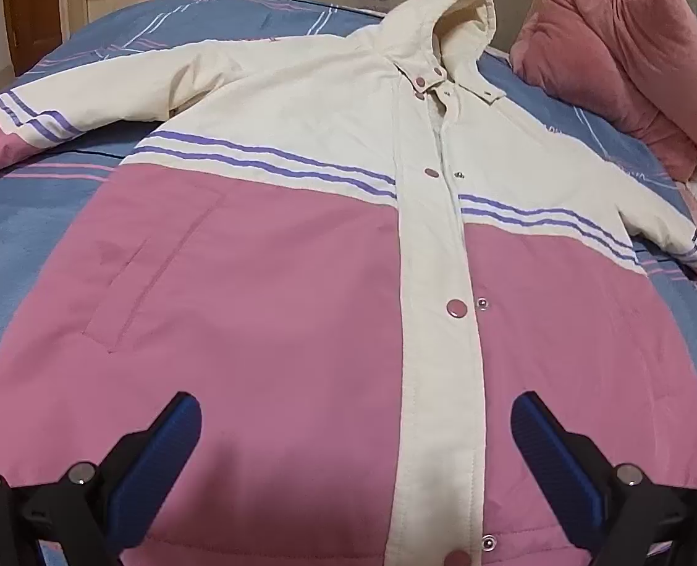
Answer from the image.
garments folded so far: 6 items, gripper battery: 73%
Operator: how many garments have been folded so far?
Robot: 6 items
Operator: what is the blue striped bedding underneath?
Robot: under the jacket
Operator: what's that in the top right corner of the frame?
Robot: It's a soft, plush-looking pink cushion or pillow.
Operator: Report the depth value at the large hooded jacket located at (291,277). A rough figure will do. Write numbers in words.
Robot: Twenty-three centimetres
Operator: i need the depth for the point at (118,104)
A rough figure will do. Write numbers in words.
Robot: Twenty-eight centimetres
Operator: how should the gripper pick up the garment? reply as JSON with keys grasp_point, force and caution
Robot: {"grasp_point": "a fold of fabric on the cream front placket", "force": "gentle to moderate", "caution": "avoid clamping on the snap buttons and lift slowly so it doesn't snag"}
